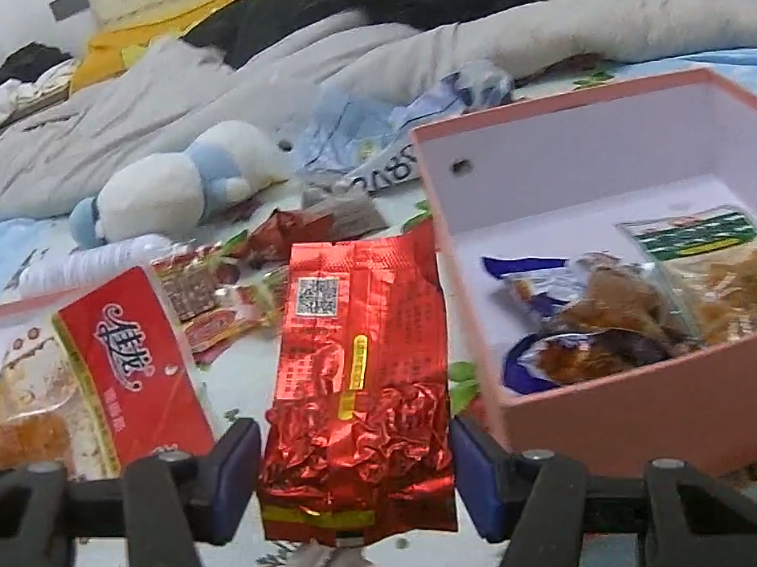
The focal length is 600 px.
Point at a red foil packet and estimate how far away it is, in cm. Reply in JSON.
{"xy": [357, 463], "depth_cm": 13.3}
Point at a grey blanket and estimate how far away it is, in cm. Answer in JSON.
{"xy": [629, 10], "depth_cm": 76.9}
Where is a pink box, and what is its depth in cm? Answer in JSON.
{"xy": [535, 177], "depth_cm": 53.6}
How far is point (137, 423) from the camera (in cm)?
21.3
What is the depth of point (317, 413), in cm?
14.3
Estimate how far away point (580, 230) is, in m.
0.518
